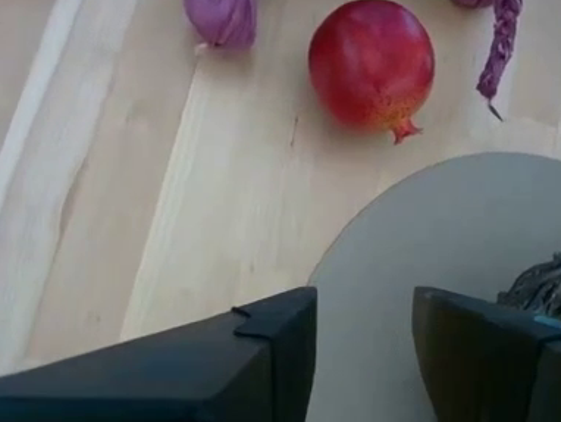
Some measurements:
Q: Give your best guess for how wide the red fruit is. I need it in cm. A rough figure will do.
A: 8
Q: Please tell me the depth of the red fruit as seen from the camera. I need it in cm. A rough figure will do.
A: 27
